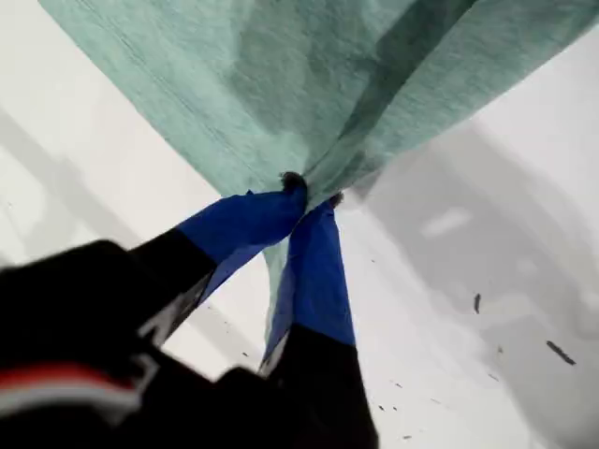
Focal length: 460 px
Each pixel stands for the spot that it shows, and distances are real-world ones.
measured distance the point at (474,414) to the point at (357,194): 149 mm
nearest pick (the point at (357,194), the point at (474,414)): the point at (357,194)
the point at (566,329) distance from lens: 206 mm
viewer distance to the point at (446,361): 247 mm
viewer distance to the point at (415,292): 231 mm
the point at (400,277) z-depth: 229 mm
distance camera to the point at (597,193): 169 mm
